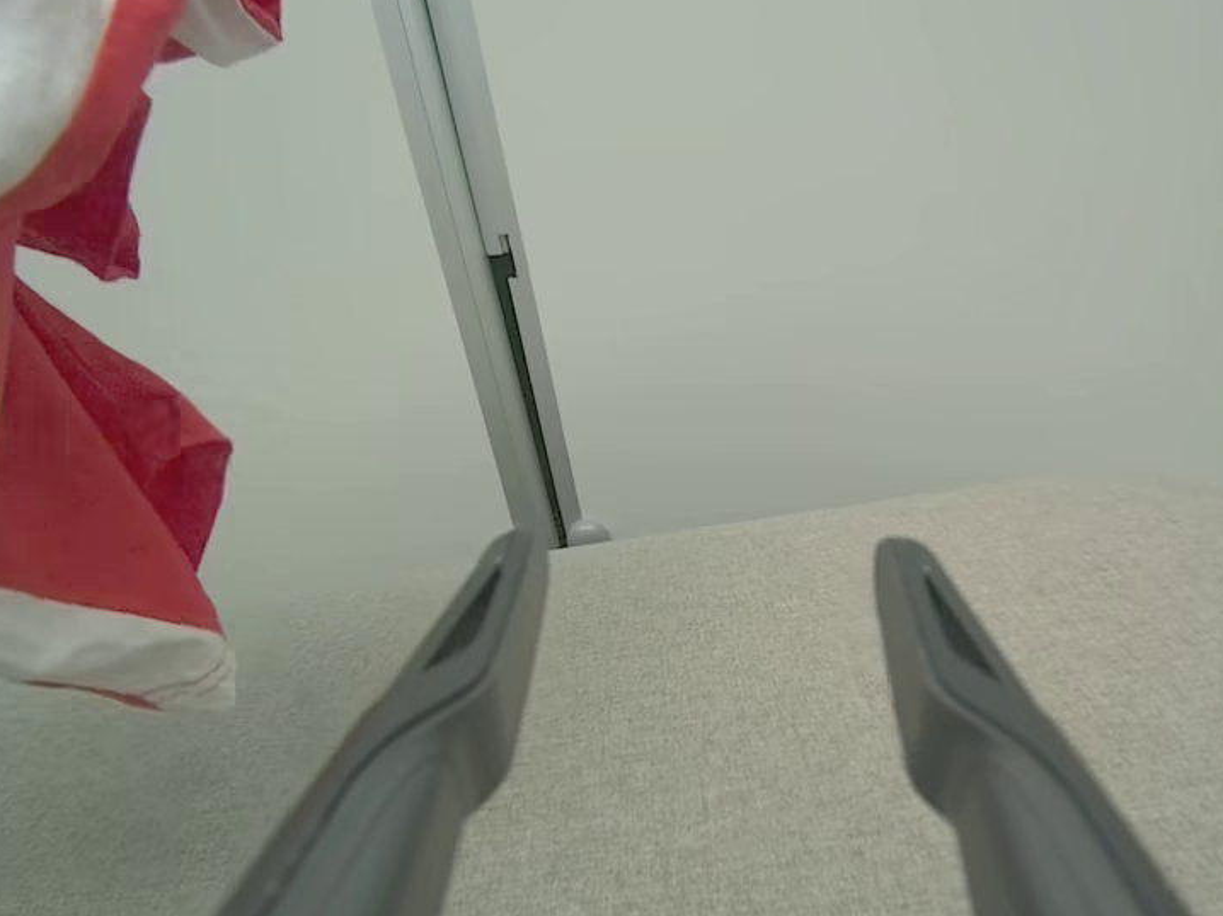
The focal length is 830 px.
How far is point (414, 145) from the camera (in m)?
0.612
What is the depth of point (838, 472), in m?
0.745
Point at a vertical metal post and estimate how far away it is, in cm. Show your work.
Location: (472, 251)
Edge pixels: (433, 237), (516, 215)
Span in the image = sqrt((516 - 433)^2 + (237 - 215)^2) = 86 px
Real span ≈ 6.6 cm
Distance = focal length * real span / span in the image = 830 * 6.6 / 86 = 63.7 cm
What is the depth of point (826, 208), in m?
0.644
